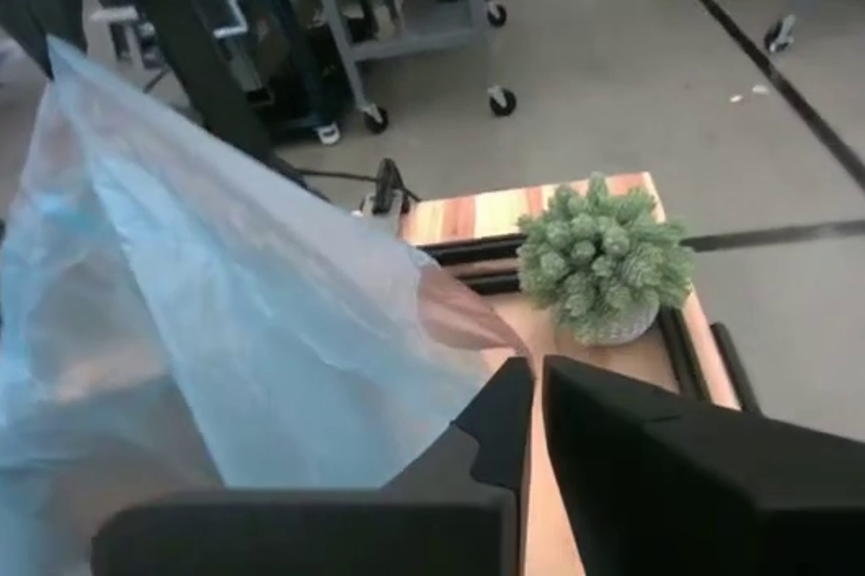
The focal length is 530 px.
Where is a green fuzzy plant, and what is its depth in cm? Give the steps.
Pixel: (606, 260)
Edge pixels: (520, 286), (678, 223)
Size in pixels = sqrt((678 - 520)^2 + (286 - 223)^2) = 170 px
Actual size: about 14.2 cm
Depth = focal length * actual size / size in pixels = 530 * 14.2 / 170 = 44.3 cm
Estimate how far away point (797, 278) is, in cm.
148.9
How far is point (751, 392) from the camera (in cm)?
50.5
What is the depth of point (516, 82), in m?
2.585
